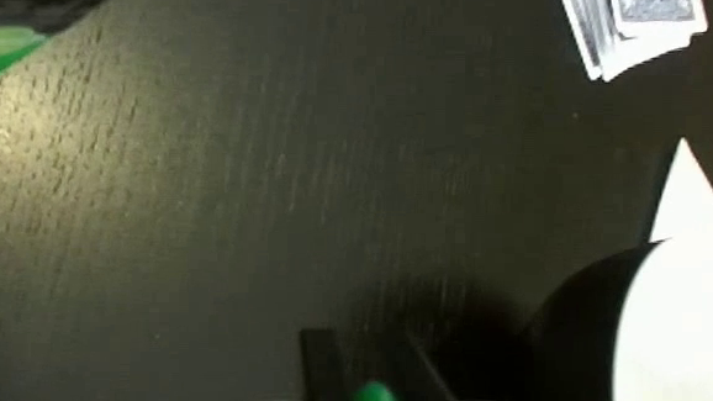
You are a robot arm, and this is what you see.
The camera sees the point at [492, 317] at a depth of 36.4 cm.
From the lens, the point at [434, 193] is about 35.0 cm away.
The camera is separated from the point at [395, 399] by 14.9 cm.
Measured point to point, the point at [492, 317] and the point at [434, 193] are 5.6 cm apart.
